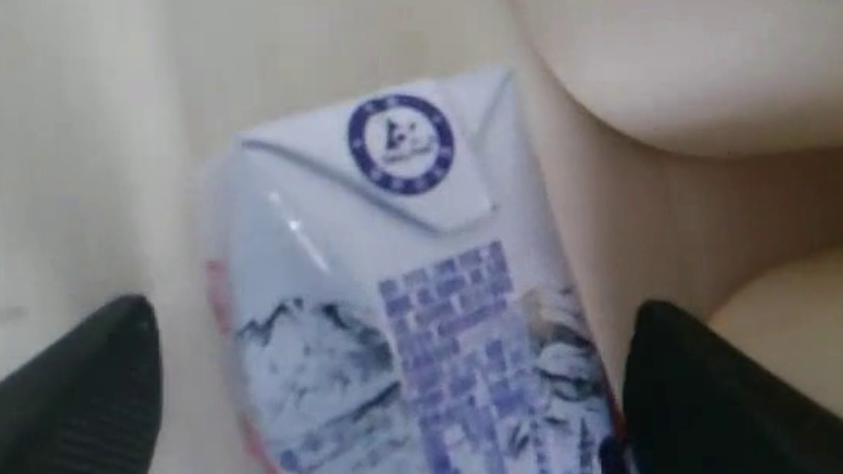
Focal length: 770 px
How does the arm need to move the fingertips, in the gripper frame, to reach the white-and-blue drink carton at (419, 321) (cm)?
Right by 0.2 cm, up by 2.2 cm, back by 2.5 cm
